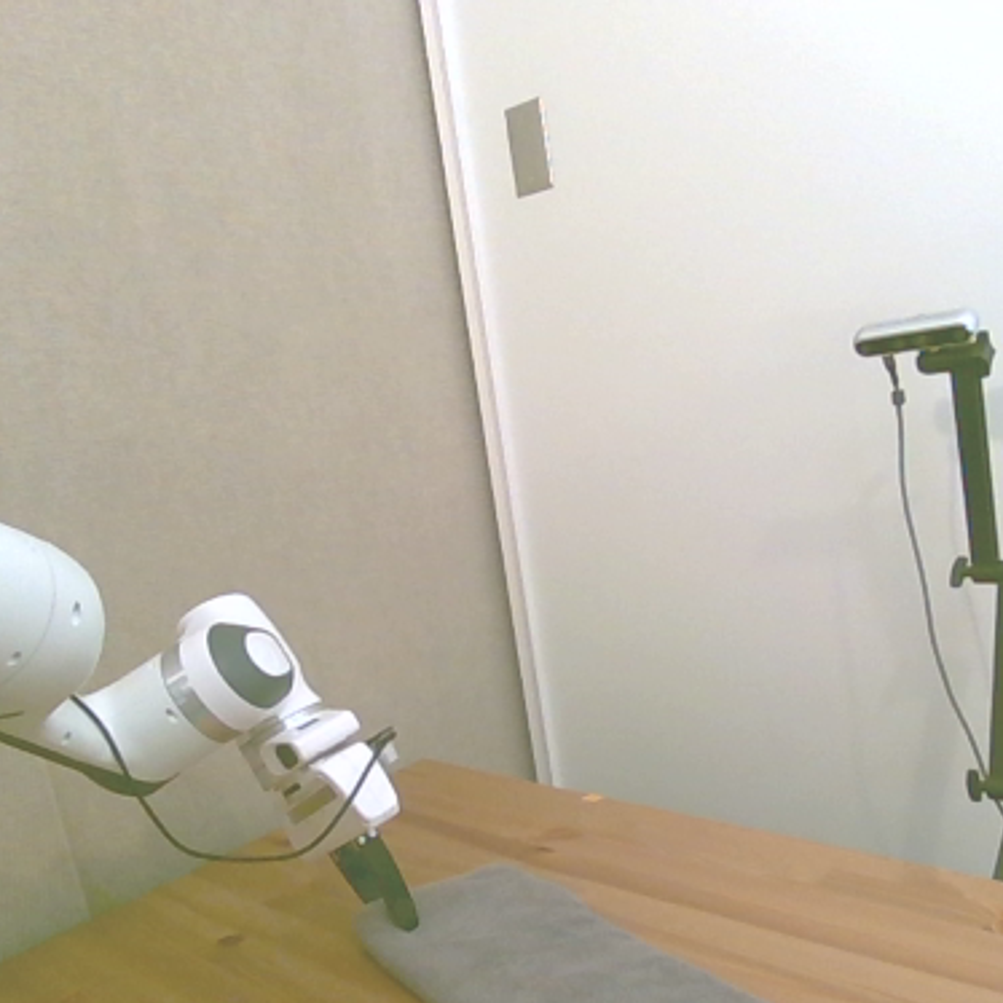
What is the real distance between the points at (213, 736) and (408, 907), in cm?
23.8
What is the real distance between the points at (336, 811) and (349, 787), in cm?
4.9
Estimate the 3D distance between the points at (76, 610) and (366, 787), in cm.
31.1
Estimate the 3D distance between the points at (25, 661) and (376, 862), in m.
0.39
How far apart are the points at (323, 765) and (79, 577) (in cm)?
28.7
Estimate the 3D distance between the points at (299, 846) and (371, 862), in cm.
13.1
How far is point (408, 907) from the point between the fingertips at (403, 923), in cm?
3.3
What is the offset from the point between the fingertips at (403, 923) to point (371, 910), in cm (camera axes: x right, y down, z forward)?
-3.2, -1.0, 1.2
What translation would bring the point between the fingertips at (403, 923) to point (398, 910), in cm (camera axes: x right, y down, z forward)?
0.0, -2.0, -3.1
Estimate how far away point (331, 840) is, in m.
0.98
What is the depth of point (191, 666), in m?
0.87
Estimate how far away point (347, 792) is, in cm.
90.7
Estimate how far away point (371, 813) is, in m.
0.91
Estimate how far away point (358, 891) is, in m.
1.01
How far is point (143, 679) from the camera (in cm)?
87.9
